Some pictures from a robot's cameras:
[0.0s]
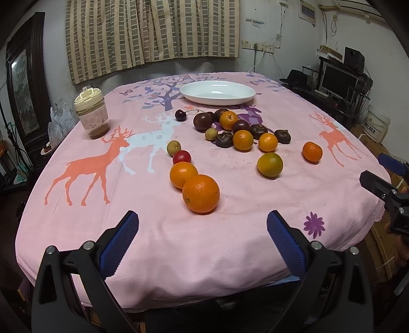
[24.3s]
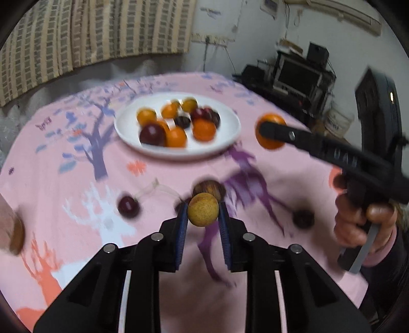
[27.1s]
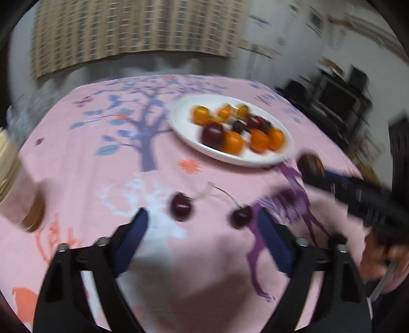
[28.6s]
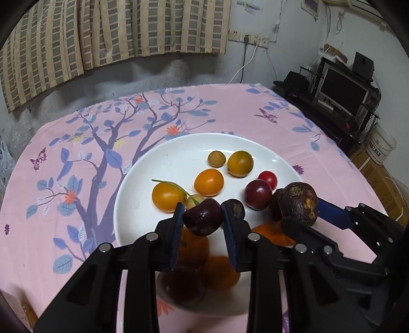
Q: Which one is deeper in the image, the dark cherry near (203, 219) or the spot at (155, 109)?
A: the spot at (155, 109)
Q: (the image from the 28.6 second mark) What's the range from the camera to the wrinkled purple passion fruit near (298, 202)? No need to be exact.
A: 11 cm
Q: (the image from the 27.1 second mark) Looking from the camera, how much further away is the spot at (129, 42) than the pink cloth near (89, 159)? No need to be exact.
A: 40 cm
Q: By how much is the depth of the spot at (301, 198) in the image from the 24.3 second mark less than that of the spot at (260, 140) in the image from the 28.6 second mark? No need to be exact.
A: 8 cm
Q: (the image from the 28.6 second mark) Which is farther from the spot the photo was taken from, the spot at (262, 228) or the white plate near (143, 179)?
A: the white plate near (143, 179)
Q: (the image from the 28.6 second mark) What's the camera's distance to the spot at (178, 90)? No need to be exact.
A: 43 cm
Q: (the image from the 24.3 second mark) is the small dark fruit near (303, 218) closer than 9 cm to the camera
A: no
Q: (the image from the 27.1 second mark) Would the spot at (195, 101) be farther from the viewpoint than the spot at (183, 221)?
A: yes
